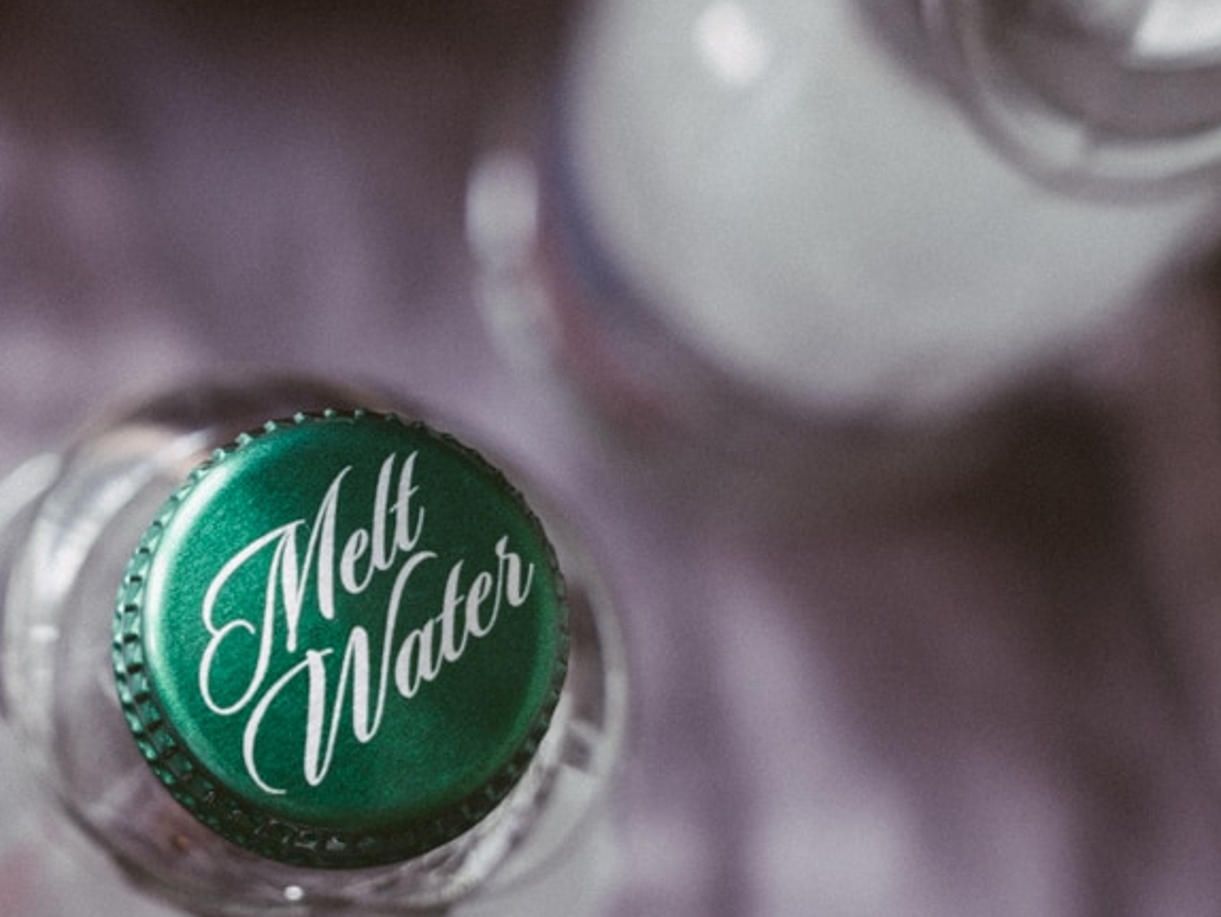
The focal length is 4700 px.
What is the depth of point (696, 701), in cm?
43.2
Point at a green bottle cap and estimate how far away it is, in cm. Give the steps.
Pixel: (343, 637)
Edges: (222, 837), (460, 445)
Size in pixels = √((460 - 222)² + (837 - 445)²) = 459 px
Actual size ≈ 3.0 cm
Distance = focal length · actual size / size in pixels = 4700 · 3.0 / 459 = 30.7 cm
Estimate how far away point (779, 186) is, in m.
0.380
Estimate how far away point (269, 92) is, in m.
0.438
